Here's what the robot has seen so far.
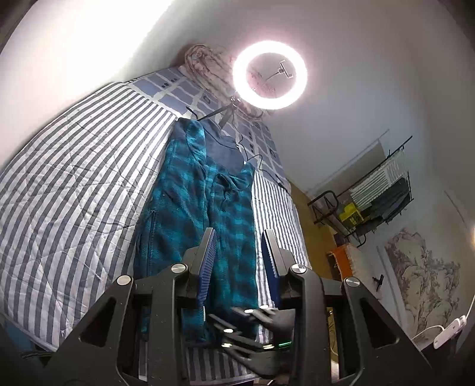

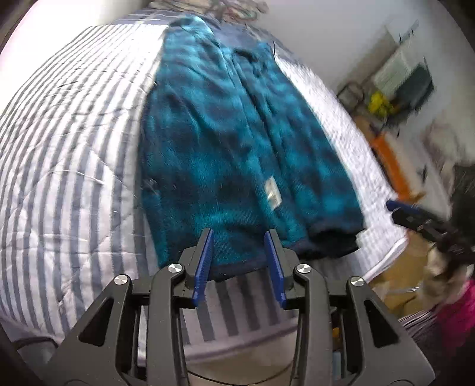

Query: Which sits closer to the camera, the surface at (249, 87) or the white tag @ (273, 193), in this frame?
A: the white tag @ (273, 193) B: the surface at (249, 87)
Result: A
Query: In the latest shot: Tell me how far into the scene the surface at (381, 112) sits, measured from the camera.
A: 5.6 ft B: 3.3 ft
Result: A
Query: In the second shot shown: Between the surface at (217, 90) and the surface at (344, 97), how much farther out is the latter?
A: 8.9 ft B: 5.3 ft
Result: B
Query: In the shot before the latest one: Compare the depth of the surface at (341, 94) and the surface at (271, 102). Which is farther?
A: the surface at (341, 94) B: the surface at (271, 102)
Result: A
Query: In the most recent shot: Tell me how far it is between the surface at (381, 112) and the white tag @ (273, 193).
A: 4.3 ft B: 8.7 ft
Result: B
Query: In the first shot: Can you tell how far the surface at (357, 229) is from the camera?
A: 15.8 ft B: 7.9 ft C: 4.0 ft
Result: B
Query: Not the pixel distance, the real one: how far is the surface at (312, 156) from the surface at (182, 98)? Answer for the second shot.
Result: 0.7 ft.
